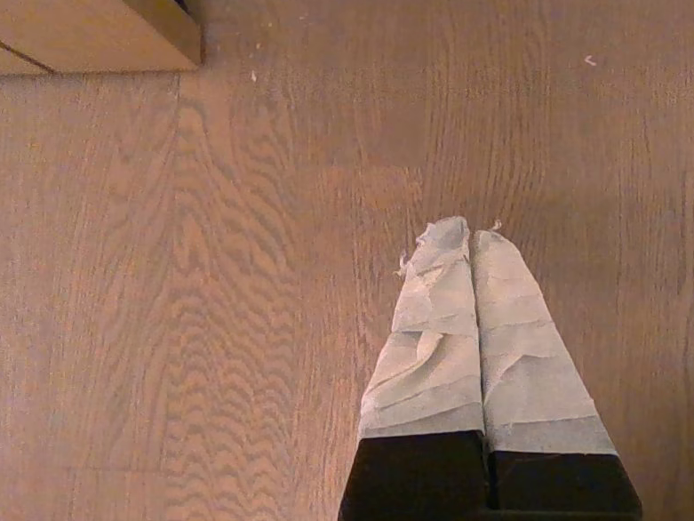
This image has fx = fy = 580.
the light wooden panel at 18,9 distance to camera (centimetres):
50.8
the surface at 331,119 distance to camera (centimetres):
63.7
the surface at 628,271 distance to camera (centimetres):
58.2
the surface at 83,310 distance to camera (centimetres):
67.2
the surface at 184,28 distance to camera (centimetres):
60.4
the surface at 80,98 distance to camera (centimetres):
68.0
